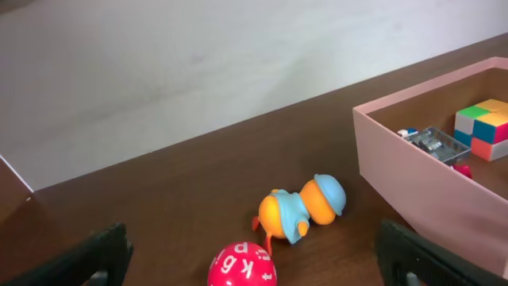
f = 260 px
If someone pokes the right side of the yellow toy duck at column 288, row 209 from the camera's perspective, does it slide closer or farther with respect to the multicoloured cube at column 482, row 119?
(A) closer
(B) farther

B

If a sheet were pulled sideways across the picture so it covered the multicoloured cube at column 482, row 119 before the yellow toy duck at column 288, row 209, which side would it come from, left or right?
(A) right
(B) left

A

